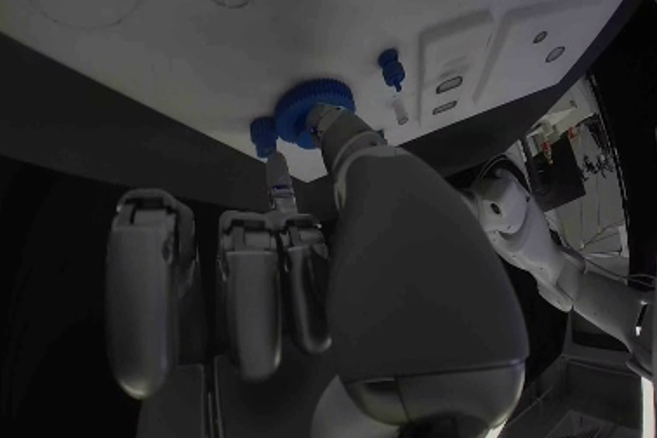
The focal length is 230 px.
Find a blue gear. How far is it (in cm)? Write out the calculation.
Location: (291, 112)
Endpoints: (281, 137), (341, 81)
Apparent size = √((341 − 281)² + (137 − 81)²) = 82 px
True size ≈ 5.3 cm
Distance from the camera = focal length × true size ÷ apparent size = 230 × 5.3 ÷ 82 = 14.9 cm
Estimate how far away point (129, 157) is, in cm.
15.2
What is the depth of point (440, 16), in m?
0.117
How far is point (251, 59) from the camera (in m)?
0.116
